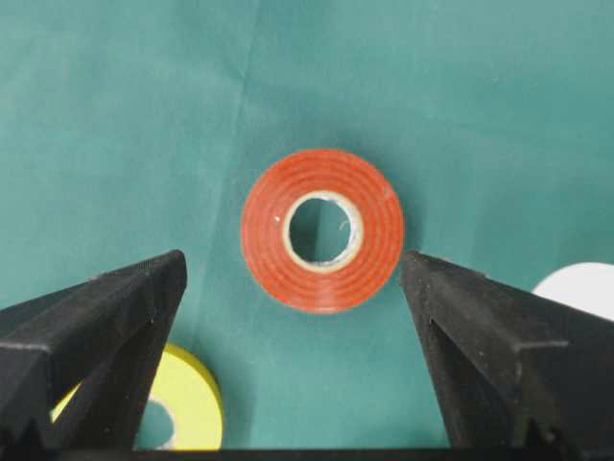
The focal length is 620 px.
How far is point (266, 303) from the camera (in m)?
0.29
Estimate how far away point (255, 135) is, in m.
0.29
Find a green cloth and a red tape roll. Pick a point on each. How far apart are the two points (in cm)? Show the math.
Green cloth: pixel (148, 109), depth ≈ 28.5 cm
Red tape roll: pixel (329, 287), depth ≈ 27.7 cm
Difference across the image ≈ 11.5 cm
Depth difference = 28.5 − 27.7 = 0.8 cm
Total distance = √(difference across the image² + depth difference²) = √(11.5² + 0.8²) = 11.5 cm
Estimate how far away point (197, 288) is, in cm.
29.2
